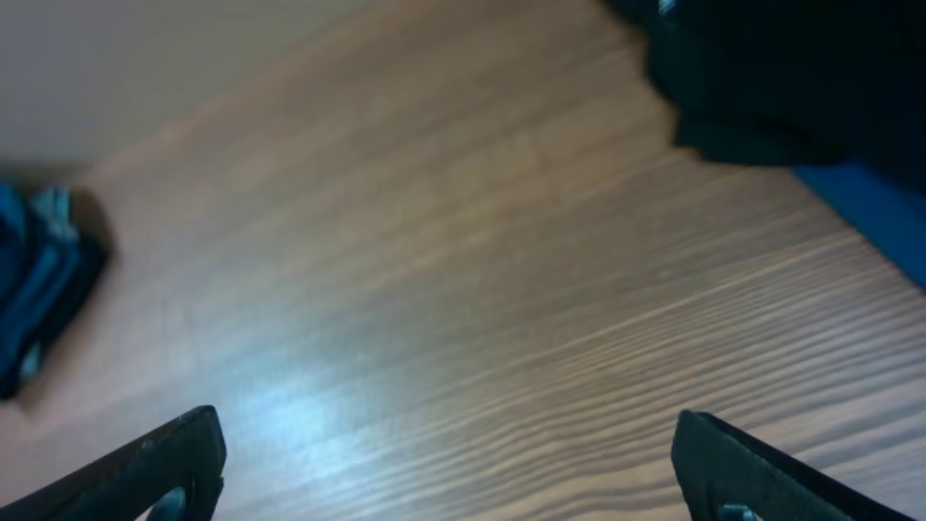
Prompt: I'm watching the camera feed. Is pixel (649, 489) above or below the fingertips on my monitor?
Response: below

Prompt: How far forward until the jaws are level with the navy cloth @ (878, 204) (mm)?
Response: 276 mm

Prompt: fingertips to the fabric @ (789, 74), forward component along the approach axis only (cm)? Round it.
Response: 34 cm

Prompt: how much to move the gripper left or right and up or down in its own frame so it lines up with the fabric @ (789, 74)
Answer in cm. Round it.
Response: right 27 cm / up 5 cm

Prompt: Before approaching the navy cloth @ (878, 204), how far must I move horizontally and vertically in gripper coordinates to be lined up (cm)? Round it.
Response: right 32 cm / down 4 cm

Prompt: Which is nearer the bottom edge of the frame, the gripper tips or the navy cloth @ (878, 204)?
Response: the gripper tips

